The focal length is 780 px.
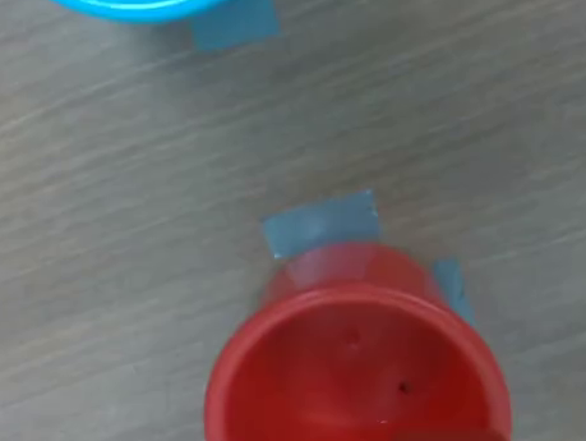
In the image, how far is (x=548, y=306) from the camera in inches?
12.03

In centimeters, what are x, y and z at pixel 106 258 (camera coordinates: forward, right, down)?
(31.2, -7.4, 1.5)

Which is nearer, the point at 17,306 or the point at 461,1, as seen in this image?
the point at 461,1

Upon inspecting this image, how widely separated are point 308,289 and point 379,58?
97 millimetres

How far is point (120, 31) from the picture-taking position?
287mm

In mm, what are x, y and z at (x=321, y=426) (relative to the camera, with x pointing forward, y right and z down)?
(307, 11, 81)

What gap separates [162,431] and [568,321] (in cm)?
17.3

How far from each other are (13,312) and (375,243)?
0.150 meters

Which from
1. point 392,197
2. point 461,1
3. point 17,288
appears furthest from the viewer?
point 17,288

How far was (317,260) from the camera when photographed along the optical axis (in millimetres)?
281

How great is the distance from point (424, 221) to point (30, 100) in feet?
0.510

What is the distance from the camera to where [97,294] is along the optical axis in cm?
31.6

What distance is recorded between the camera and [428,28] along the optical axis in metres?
0.280

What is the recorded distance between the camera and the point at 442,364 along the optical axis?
29.6 cm

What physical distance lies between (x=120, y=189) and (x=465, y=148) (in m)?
0.132

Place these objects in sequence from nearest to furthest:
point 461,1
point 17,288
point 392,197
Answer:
point 461,1 → point 392,197 → point 17,288

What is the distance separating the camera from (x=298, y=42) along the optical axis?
0.284m

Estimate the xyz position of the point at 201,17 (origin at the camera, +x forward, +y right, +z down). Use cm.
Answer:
(28.4, -3.3, -7.3)

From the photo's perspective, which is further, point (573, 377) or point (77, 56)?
point (573, 377)

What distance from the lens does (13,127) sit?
0.300m

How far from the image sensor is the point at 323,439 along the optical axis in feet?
0.993

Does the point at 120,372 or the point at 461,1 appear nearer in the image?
the point at 461,1

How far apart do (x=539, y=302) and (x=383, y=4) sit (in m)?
0.129
